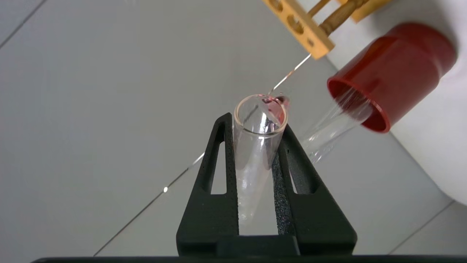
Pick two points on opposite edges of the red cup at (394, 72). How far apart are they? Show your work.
True span ≈ 7.4 cm
Opposite edges: (368, 45), (420, 100)
Apparent span = √((420 − 368)² + (100 − 45)²) = 76 px
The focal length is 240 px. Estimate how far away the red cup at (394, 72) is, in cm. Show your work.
Distance from the camera = focal length × true span ÷ apparent span = 240 × 7.4 ÷ 76 = 23.4 cm
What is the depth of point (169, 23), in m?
0.424
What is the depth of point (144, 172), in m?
0.462
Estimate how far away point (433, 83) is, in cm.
22.4
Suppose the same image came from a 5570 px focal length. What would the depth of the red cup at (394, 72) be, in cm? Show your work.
Distance from the camera = focal length × true span ÷ apparent span = 5570 × 7.4 ÷ 76 = 542.3 cm
